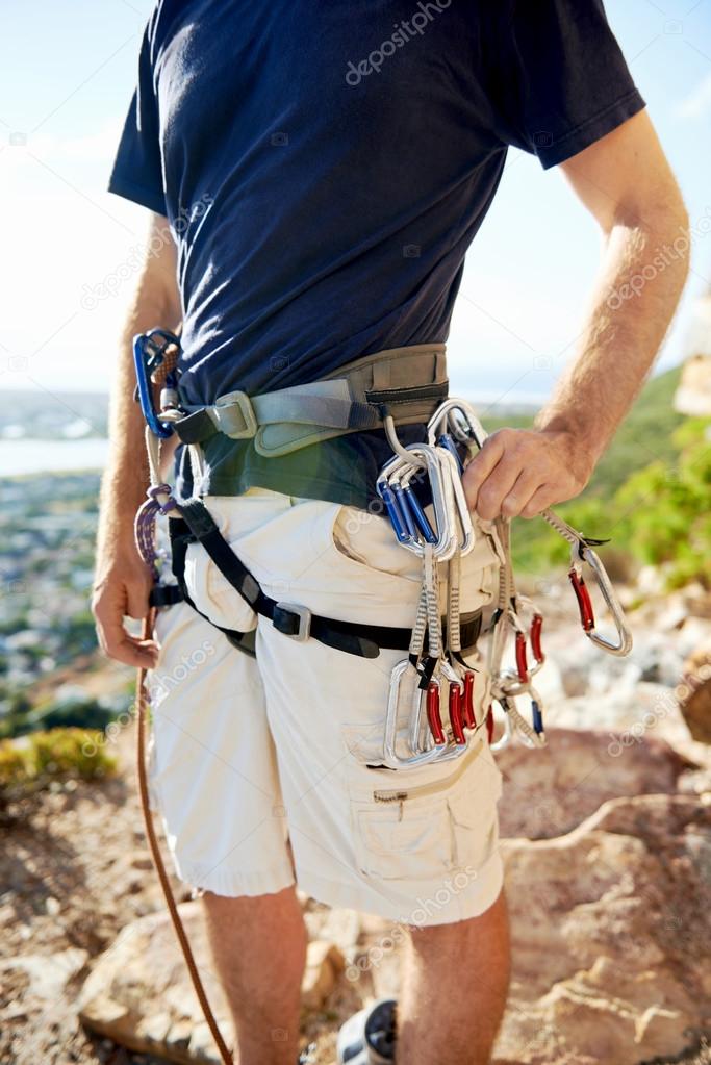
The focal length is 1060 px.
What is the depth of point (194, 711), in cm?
95.1
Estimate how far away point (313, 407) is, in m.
0.846
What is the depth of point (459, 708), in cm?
83.3
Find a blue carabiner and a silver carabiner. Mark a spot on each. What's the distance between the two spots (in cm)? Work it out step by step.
Blue carabiner: pixel (145, 371), depth ≈ 99.7 cm
Silver carabiner: pixel (609, 602), depth ≈ 84.1 cm
Offset across the image ≈ 45.2 cm
Depth offset = 99.7 - 84.1 = 15.6 cm
Total distance = √(offset across the image² + depth offset²) = √(45.2² + 15.6²) = 47.8 cm
